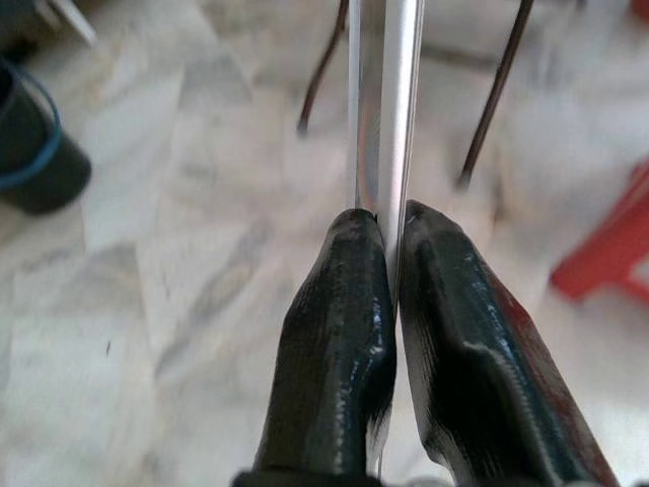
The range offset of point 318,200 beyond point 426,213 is 0.85 m.
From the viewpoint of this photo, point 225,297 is 0.86 m away.
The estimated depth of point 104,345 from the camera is 0.87 m.
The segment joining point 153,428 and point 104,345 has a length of 0.22 m.
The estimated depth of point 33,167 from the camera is 0.94 m.
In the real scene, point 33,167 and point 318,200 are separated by 0.67 m, point to point.
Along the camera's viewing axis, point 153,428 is 0.77 m out.
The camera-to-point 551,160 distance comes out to 0.86 m.
